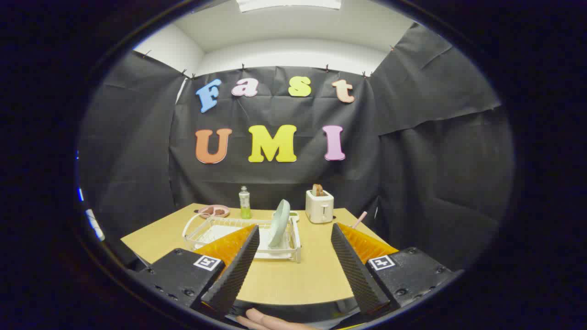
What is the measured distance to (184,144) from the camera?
0.952 meters

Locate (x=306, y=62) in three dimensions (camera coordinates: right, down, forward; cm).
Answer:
(7.8, -115.8, 103.9)

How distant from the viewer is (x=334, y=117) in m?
1.089

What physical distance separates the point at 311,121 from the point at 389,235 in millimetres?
1178

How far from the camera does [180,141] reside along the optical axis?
3.096ft

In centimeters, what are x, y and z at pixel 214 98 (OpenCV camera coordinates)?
(-71.3, -69.5, 97.7)

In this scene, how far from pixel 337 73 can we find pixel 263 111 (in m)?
0.835

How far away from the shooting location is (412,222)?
0.646 metres

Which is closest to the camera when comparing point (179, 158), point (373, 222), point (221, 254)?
point (221, 254)

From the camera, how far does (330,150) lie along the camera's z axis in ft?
3.541

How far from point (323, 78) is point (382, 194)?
4.093 ft

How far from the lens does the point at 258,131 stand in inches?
40.66

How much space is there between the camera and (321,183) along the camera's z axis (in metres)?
1.078

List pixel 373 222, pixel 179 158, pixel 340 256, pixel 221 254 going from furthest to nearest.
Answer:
1. pixel 373 222
2. pixel 179 158
3. pixel 340 256
4. pixel 221 254

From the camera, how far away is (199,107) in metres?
0.963

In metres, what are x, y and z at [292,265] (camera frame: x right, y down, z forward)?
(-0.017, 0.361, 0.382)

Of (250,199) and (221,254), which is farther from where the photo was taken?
(250,199)

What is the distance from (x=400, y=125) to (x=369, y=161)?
417 mm

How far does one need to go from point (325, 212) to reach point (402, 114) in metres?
0.889

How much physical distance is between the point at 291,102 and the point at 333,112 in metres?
0.350

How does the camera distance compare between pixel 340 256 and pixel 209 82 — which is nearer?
pixel 340 256

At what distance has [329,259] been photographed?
0.404 m

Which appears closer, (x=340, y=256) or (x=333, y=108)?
(x=340, y=256)
